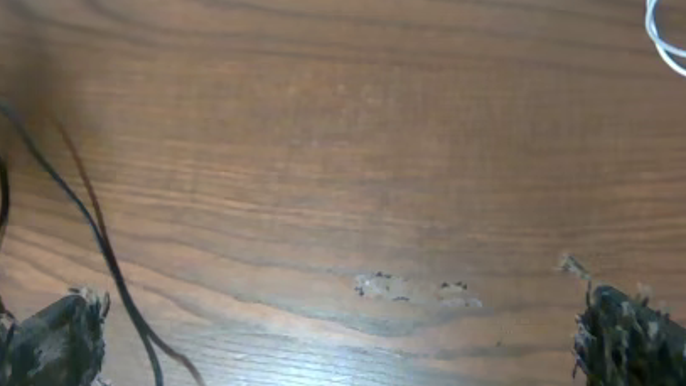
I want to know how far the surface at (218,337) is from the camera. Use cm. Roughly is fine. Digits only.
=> 39
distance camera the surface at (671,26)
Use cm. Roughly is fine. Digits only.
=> 33
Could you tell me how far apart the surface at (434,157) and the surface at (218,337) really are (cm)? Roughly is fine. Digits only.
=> 20
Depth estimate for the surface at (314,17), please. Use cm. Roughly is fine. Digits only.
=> 39
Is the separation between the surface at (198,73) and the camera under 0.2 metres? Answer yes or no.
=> No.
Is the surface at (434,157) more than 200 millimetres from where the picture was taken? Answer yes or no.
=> Yes.
